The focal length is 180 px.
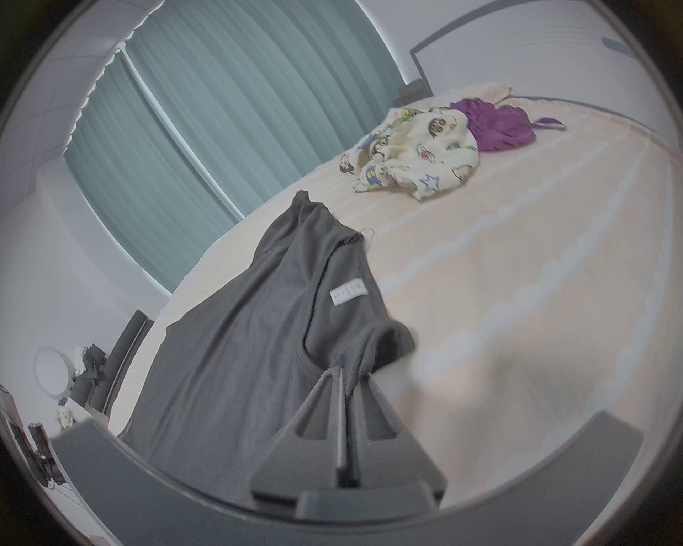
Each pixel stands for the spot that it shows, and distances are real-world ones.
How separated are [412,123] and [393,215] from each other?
18.3 cm

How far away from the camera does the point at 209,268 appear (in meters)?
0.639

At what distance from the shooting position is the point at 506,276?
10.2 centimetres

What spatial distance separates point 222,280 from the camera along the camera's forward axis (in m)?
0.419

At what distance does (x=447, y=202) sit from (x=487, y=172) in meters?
0.092

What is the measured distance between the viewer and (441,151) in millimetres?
226

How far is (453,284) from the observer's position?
4.81 inches

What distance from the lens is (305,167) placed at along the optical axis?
1.360m

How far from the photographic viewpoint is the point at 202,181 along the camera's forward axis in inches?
49.27

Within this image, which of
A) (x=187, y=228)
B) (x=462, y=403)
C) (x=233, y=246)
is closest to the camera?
(x=462, y=403)

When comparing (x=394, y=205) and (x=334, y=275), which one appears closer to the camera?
(x=334, y=275)

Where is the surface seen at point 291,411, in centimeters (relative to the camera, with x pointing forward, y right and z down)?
(10.3, -3.4, 9.3)

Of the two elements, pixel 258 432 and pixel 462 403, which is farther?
pixel 258 432

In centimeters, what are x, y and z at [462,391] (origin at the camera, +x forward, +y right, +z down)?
(7.6, 6.4, 6.2)

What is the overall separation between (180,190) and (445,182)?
78.78 inches

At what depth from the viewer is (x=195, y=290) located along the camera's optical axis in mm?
543

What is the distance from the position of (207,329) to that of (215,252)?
2.564 ft

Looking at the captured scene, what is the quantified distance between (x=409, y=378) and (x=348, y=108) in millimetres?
1692

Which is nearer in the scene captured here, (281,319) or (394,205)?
(281,319)

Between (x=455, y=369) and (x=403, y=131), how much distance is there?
0.350 m

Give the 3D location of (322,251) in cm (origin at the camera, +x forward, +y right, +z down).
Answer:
(23.1, -2.4, -2.7)

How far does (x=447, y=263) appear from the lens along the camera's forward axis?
0.452 ft

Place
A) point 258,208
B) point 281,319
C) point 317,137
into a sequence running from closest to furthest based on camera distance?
point 281,319, point 258,208, point 317,137
